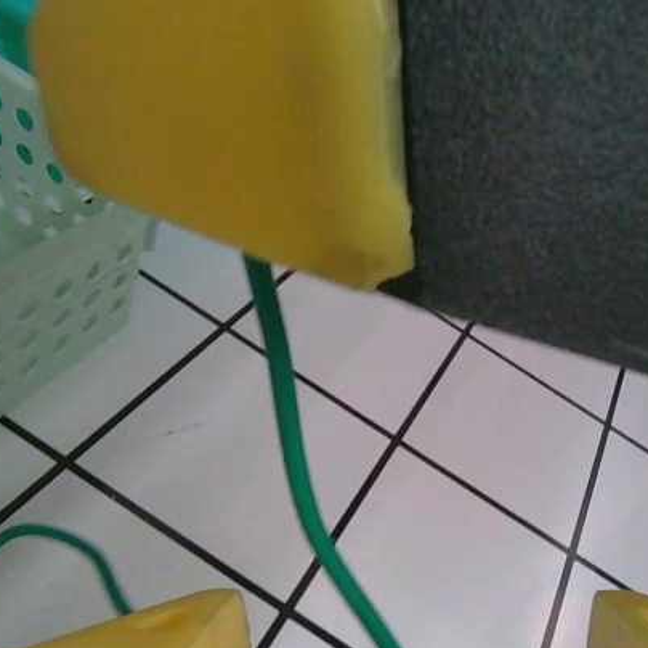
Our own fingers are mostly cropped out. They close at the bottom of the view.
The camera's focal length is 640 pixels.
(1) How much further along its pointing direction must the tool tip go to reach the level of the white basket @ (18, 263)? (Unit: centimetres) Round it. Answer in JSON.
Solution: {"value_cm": 11}
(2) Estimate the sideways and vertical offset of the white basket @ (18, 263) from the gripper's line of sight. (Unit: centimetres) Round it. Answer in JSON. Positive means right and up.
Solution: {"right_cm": -12, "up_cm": 2}
